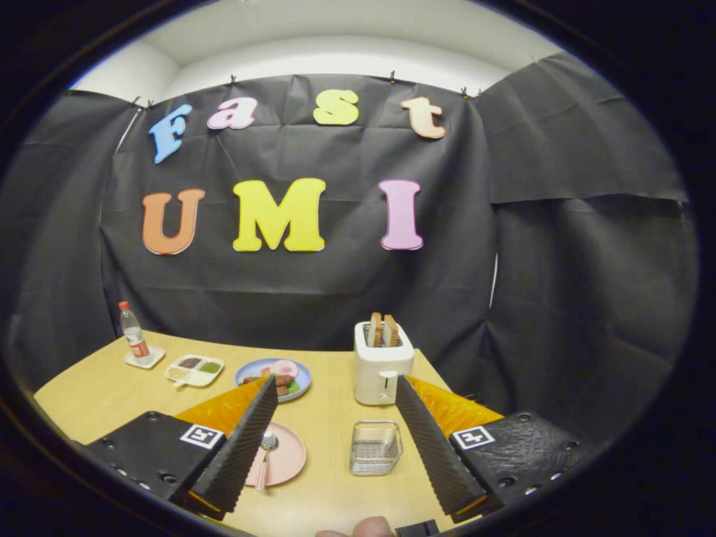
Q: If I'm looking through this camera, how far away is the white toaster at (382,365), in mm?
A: 435
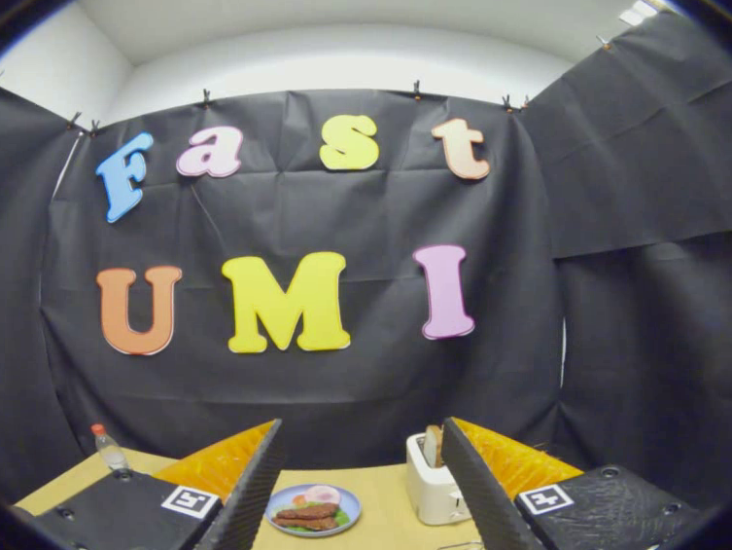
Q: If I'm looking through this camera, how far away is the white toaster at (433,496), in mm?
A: 379
